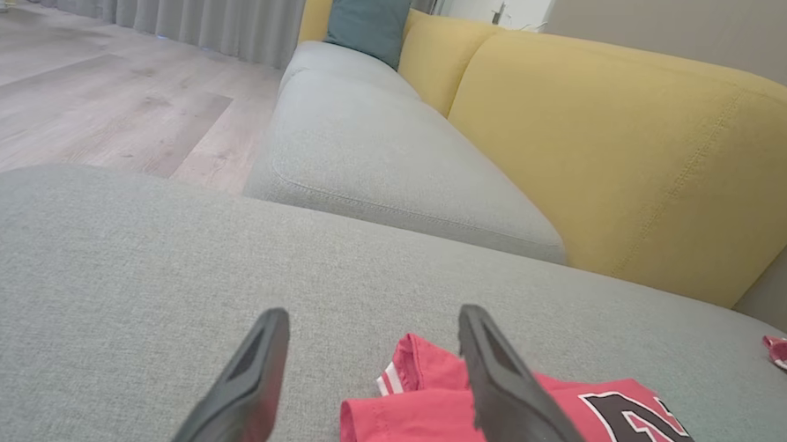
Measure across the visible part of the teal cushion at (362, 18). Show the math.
True size ~ 43.3 cm
Endpoints: (331, 12), (403, 26)
Size in pixels = sqrt((403 - 331)**2 + (26 - 12)**2) = 73 px
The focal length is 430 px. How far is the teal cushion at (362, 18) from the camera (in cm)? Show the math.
Distance from the camera = focal length * true size / size in pixels = 430 * 43.3 / 73 = 255.1 cm
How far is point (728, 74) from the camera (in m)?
0.641
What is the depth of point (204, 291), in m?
0.297
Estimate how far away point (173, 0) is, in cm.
309.8
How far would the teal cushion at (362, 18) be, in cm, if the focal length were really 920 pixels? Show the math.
Distance from the camera = focal length * true size / size in pixels = 920 * 43.3 / 73 = 545.7 cm
